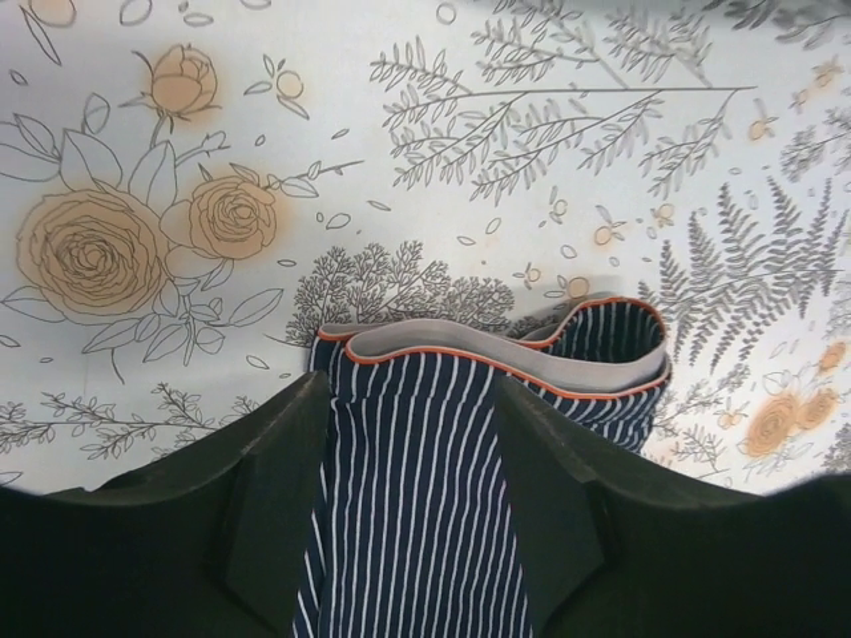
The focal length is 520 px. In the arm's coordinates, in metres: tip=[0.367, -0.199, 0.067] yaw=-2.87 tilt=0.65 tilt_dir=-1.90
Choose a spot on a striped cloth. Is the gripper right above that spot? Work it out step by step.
Striped cloth: pixel (412, 552)
Spot straight below the gripper: (370, 342)
Error right in the picture ≈ 0.020 m
Error up in the picture ≈ -0.109 m
Picture right, in the arm's axes = (cos(yaw), sin(yaw)) = (cos(-2.87), sin(-2.87)) = (-0.963, -0.268)
Picture up, in the arm's axes = (-sin(yaw), cos(yaw)) = (0.268, -0.963)
Move = error right · picture right + error up · picture up = 0.020 · (-0.963, -0.268) + (-0.109) · (0.268, -0.963) = (-0.048, 0.100) m
Target = tip + move = (0.367, -0.199) + (-0.048, 0.100) = (0.319, -0.099) m
Distance to move = √((-0.048)² + 0.100²) = 0.111 m
Lined up (within 0.02 m)? 0.111 ≥ 0.02, so no
